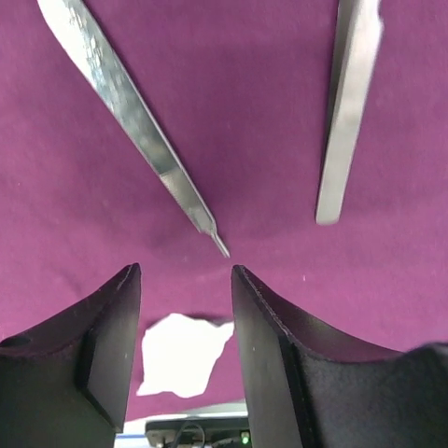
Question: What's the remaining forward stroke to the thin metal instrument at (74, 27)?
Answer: ~0.018 meters

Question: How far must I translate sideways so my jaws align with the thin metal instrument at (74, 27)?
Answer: 0.028 meters to the left

